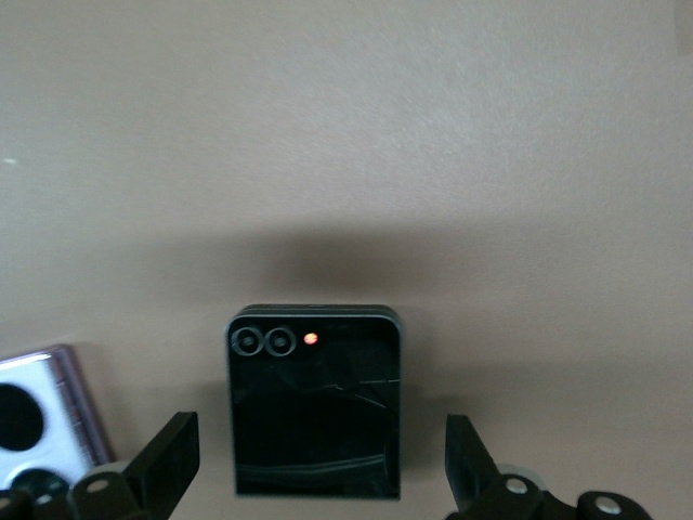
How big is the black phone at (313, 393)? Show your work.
True size ≈ 8.3 cm
Edges: (312, 495), (314, 305)
Size in the image = √((314 - 312)² + (495 - 305)²) = 190 px
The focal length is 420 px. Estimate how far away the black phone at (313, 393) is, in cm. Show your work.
Distance from the camera = focal length · true size / size in the image = 420 · 8.3 / 190 = 18.3 cm
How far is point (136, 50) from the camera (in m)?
0.17
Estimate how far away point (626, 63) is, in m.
0.16
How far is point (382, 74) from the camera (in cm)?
16.3
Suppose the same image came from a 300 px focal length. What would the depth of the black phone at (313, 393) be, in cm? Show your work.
Distance from the camera = focal length · true size / size in the image = 300 · 8.3 / 190 = 13.1 cm
